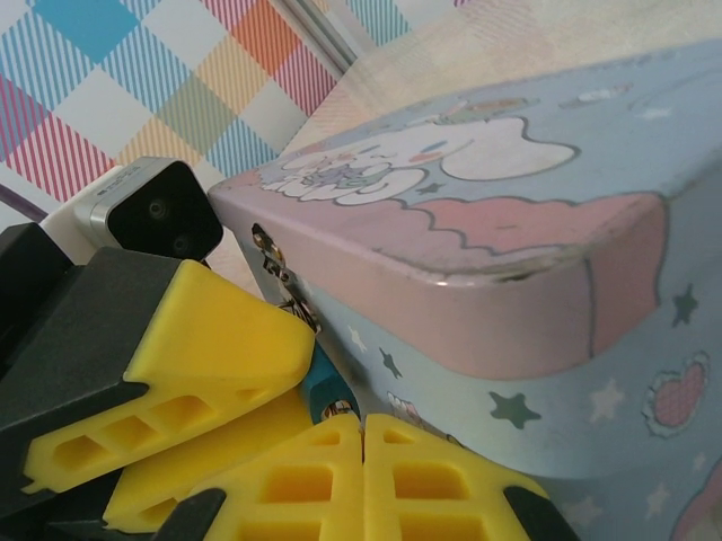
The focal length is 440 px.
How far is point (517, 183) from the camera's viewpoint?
0.229 feet

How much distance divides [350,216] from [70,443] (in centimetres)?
7.7

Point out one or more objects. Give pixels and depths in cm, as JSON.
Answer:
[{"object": "tin", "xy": [508, 282], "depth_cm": 5.0}]

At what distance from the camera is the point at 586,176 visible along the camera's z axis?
6.3 cm

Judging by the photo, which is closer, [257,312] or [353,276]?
[353,276]

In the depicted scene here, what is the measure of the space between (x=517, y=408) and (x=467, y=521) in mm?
16

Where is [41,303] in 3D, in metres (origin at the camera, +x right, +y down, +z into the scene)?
(-0.088, 0.009, 0.123)

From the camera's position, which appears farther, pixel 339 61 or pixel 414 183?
pixel 339 61

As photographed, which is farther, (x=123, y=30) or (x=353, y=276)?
(x=123, y=30)

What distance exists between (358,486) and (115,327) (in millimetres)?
66

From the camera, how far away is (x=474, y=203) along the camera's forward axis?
69 millimetres

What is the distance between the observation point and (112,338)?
95 mm

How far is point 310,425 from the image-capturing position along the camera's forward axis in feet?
0.359

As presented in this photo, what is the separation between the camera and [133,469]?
0.110 metres

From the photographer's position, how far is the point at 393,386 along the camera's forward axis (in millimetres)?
88

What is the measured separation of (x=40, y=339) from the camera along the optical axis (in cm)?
10.3

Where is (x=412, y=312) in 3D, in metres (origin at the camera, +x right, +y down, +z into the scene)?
(0.008, 0.006, 0.063)

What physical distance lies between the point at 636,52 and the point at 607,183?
256 mm
